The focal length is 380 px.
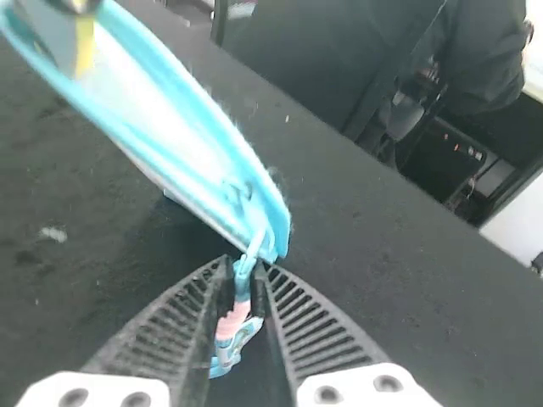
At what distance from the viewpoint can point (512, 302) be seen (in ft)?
1.156

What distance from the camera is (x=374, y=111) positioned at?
668 mm

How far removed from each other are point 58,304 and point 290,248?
16.5 centimetres

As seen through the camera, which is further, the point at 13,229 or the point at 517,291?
the point at 517,291

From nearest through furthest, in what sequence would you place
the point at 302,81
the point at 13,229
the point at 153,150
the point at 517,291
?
the point at 153,150, the point at 13,229, the point at 517,291, the point at 302,81

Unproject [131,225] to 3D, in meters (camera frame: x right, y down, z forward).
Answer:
(-0.106, 0.016, 0.278)

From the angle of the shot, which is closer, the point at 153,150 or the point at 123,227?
the point at 153,150

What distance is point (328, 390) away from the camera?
7.8 centimetres

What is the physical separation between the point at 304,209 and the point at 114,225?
0.158 metres

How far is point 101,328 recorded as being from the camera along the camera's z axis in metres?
0.224

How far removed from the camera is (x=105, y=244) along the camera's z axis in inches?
10.30

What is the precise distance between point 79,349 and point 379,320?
0.668 ft

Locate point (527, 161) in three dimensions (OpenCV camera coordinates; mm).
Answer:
(895, -152, 1382)

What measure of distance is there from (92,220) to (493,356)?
322mm

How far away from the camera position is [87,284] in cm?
23.9

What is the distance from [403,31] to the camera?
0.579 m

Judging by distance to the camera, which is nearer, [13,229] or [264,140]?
[13,229]

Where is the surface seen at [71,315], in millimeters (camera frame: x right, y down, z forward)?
(-121, 65, 224)

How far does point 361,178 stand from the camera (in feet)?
1.340

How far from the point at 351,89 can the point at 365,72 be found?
0.120 feet

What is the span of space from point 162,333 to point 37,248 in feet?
0.632

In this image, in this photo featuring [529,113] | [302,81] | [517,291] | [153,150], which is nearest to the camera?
[153,150]

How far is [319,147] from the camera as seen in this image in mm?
422
